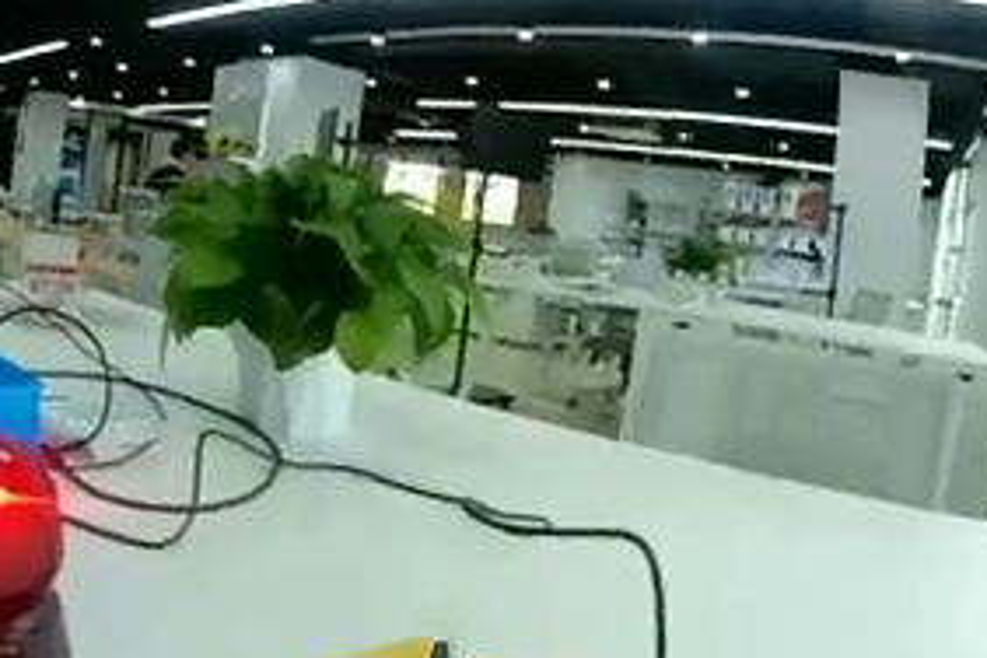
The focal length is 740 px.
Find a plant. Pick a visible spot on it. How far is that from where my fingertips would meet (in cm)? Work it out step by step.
Where the fingertips would meet: pixel (548, 598), depth ≈ 12.8 cm
Plant: pixel (295, 253), depth ≈ 70.4 cm
Ahead = object depth − fingertip depth = 70.4 − 12.8 = 57.6 cm
Right of the fingertips ≈ -19.7 cm
Down from the fingertips ≈ -9.6 cm
Total distance = √(ahead² + right² + down²) = √(57.6² + (-19.7)² + (-9.6)²) = 61.6 cm
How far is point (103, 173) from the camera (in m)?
5.090
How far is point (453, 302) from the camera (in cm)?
77.0
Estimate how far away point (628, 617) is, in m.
0.493
